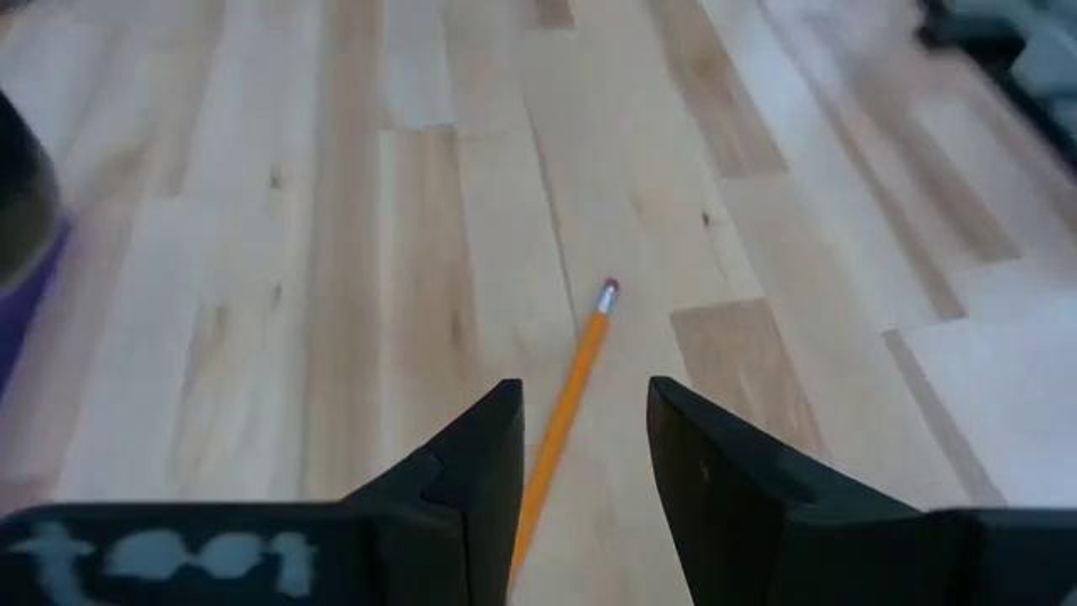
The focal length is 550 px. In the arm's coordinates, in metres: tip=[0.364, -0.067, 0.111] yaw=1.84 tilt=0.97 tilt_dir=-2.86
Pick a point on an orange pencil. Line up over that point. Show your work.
Orange pencil: at (589, 347)
Where the gripper would land: (577, 537)
Gap right in the picture ≈ 0.009 m
Gap up in the picture ≈ 0.077 m
Picture right, in the arm's axes = (cos(yaw), sin(yaw)) = (cos(1.84), sin(1.84)) = (-0.266, 0.964)
Picture up, in the arm's axes = (-sin(yaw), cos(yaw)) = (-0.964, -0.266)
Move = gap right × picture right + gap up × picture up = 0.009 × (-0.266, 0.964) + 0.077 × (-0.964, -0.266) = (-0.077, -0.012) m
Goal = tip + move = (0.364, -0.067) + (-0.077, -0.012) = (0.287, -0.079) m
Length of the move = √((-0.077)² + (-0.012)²) = 0.078 m
Lined up to begin with (within 0.02 m)? 0.078 ≥ 0.02, so no
